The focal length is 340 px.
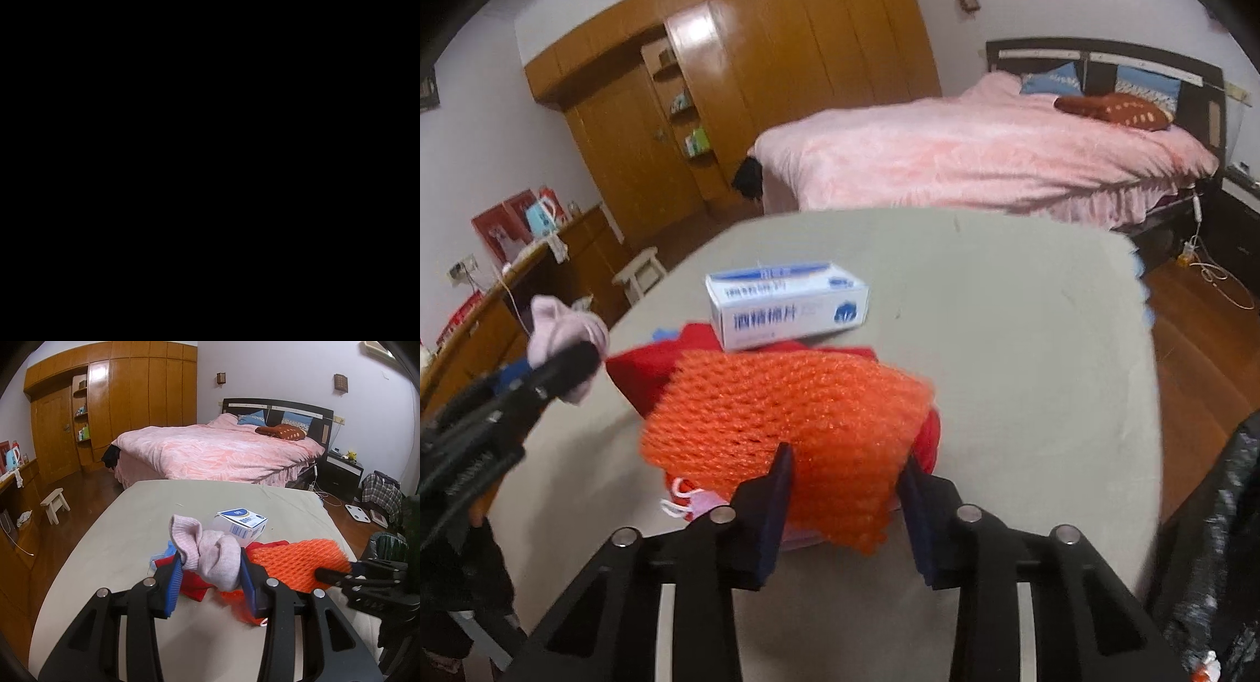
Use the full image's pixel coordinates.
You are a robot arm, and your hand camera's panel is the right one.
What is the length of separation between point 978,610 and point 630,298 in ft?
6.56

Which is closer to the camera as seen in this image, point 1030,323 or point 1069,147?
point 1030,323

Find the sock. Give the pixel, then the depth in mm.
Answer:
[564, 325], 127 mm

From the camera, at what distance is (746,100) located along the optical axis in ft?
7.54

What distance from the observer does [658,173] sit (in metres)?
2.80

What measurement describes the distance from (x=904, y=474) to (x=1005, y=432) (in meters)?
0.08

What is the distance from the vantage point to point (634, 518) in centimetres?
16.6

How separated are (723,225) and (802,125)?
52.47 inches

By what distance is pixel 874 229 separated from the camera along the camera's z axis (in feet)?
1.18

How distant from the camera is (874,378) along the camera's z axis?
12.4cm

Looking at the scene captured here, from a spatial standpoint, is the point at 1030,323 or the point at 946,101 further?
the point at 946,101

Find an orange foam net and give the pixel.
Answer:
[789, 407]

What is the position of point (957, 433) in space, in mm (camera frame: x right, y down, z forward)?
(60, 47, 161)

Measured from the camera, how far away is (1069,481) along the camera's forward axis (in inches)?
4.77

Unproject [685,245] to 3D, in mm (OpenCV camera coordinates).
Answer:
(-1227, -777, 2431)

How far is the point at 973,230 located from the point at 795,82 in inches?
118.92

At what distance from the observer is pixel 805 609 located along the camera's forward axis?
0.11 metres

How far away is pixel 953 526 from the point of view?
71 millimetres

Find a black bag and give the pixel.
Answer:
(1230, 510)

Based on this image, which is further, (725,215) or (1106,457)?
(725,215)
